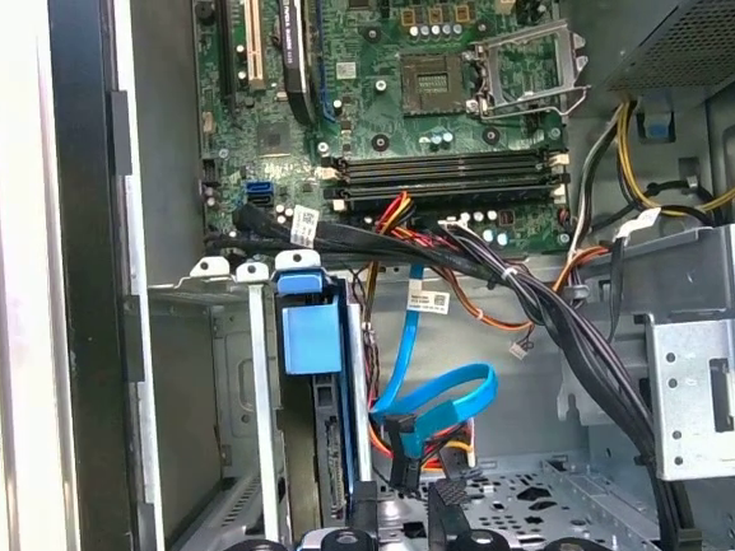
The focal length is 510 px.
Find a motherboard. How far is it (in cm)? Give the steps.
Location: (343, 104)
Opposite edges: (200, 127), (563, 127)
Size in the image = 563 - 200 = 363 px
Actual size ~ 24.4 cm
Depth = focal length * actual size / size in the image = 510 * 24.4 / 363 = 34.3 cm
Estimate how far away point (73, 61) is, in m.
0.180
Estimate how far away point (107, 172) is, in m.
0.179
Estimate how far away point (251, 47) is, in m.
0.327
